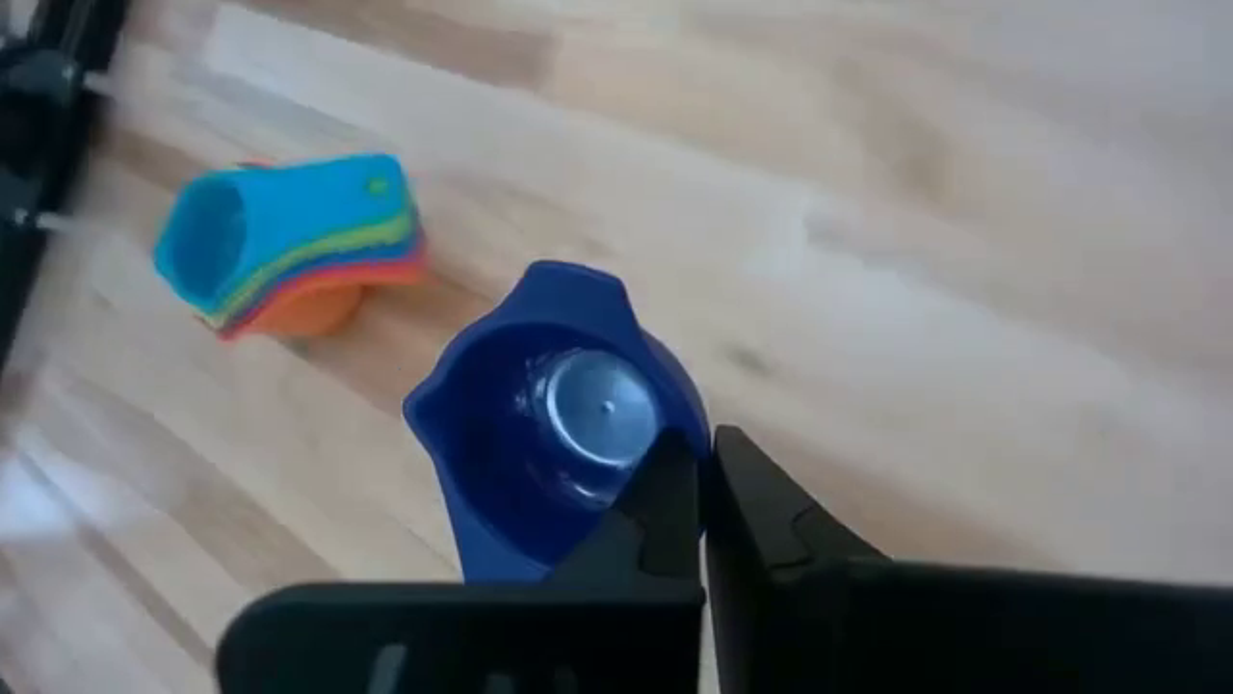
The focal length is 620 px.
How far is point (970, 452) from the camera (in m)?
0.199
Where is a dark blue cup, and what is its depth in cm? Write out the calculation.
Location: (553, 392)
Endpoints: (443, 489), (650, 338)
Apparent size = √((650 − 443)² + (489 − 338)²) = 256 px
True size ≈ 4.9 cm
Depth = focal length × true size ÷ apparent size = 620 × 4.9 ÷ 256 = 11.9 cm
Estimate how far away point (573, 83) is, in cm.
28.9
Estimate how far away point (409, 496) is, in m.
0.304
